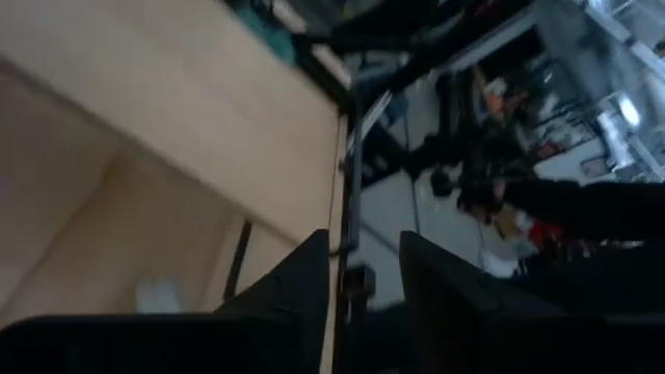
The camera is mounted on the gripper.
Point (219, 30) closer than 190mm to the lens? Yes or no?
Answer:
no
How far away does point (466, 293) sit from the point where this was shot? (in millimeters)
Answer:
65
Which one's further back, point (254, 117) or point (208, 111)?
Answer:
point (254, 117)
Give me the range from the camera to point (340, 137). (in millimeters)
Answer:
716
Hey, which is nearer the camera, point (112, 25) or point (95, 222)?
Answer:
point (112, 25)
